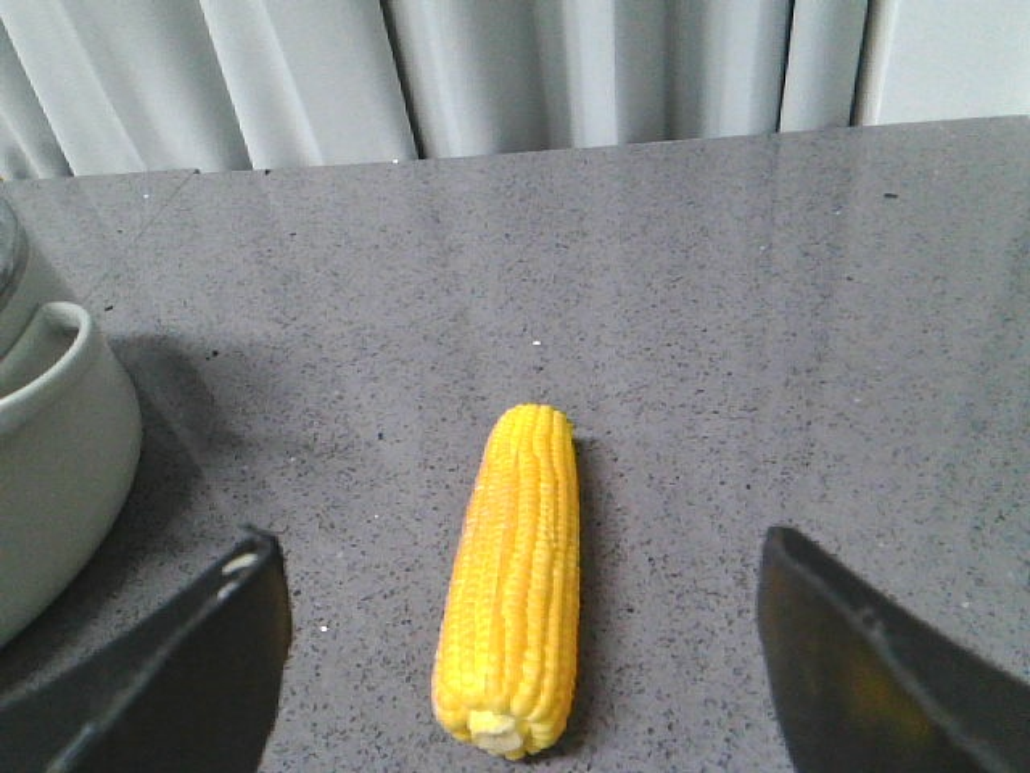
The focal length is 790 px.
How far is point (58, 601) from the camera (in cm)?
37.4
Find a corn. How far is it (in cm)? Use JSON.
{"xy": [509, 632], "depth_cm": 27.9}
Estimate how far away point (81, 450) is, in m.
0.35
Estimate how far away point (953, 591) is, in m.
0.32
